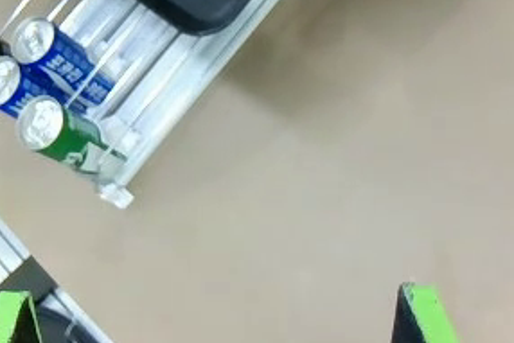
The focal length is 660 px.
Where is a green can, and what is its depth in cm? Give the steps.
Position in the image: (56, 133)
Endpoints: (52, 157), (72, 113)
Size in pixels = √((72 - 52)² + (157 - 113)²) = 48 px
Physical size ≈ 4.6 cm
Distance = focal length × physical size / size in pixels = 660 × 4.6 / 48 = 63.2 cm
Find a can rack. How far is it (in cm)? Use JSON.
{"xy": [160, 67], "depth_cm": 72.8}
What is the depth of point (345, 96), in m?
0.654
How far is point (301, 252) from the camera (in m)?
0.614
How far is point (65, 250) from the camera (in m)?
0.698
